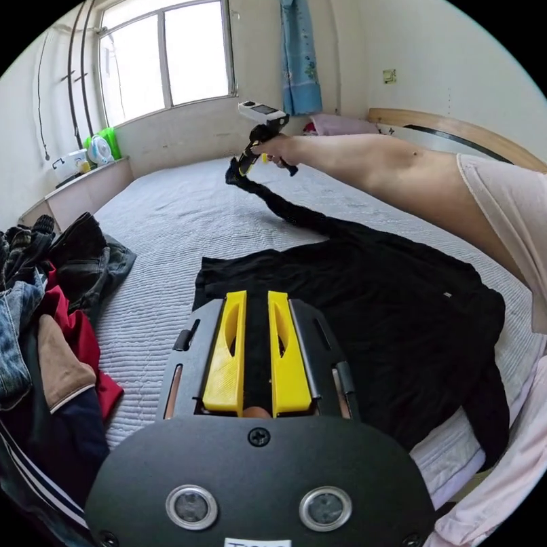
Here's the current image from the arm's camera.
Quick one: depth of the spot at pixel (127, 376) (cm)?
19.7 cm
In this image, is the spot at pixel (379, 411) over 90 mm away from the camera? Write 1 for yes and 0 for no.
1
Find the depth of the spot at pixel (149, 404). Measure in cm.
17.3 cm
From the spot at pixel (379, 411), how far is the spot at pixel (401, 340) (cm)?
10.9 cm
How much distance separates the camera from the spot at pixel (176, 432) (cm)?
4.0 cm
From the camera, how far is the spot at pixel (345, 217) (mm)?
543 mm
